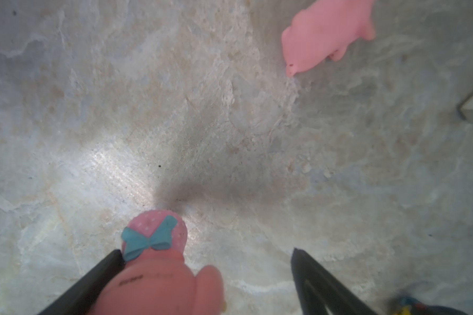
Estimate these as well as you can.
Sideways and up-down adjustment to point the claw at the teal bow at (x=163, y=238) in mm? Reply in plain English. 24 millimeters to the left and 16 millimeters up in the tool frame.
